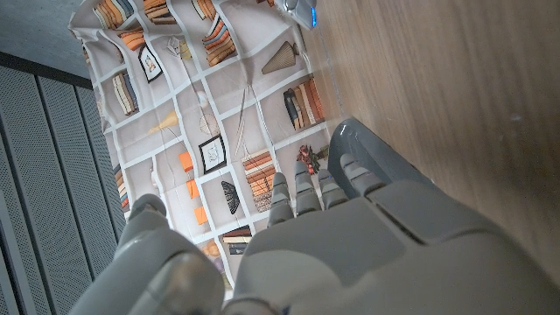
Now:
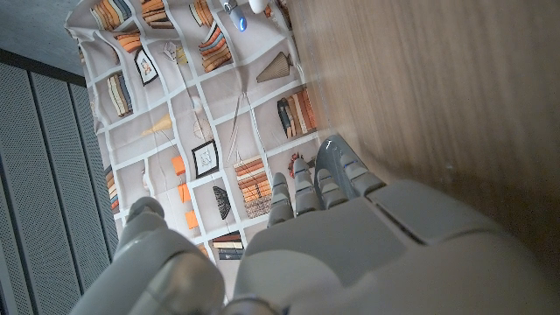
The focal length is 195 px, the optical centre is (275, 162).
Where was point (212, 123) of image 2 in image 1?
[218, 118]
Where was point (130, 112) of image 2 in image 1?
[136, 110]
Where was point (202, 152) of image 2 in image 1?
[209, 148]
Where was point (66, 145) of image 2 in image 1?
[74, 147]
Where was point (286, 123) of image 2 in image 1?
[293, 115]
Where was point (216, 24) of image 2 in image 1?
[219, 17]
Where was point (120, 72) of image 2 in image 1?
[125, 70]
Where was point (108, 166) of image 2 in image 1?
[117, 165]
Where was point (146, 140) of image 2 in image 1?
[153, 137]
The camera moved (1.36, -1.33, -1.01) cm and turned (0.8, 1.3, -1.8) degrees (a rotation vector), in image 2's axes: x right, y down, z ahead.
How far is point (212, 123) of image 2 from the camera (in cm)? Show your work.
Same point in image 1: (218, 118)
Lens distortion: small
With the camera's turn undone = (218, 118) rotated by (-0.8, -1.3, 1.8) degrees = (215, 119)
Parallax in y = 119 - 123 = -4 px, too small to triangulate
Estimated depth ≈ 70.9 cm
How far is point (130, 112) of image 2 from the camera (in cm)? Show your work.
Same point in image 1: (136, 110)
Lens distortion: small
With the camera's turn undone = (136, 110) rotated by (-0.8, -1.3, 1.8) degrees = (131, 108)
Parallax in y = 108 - 112 = -4 px, too small to triangulate
Estimated depth ≈ 78.0 cm
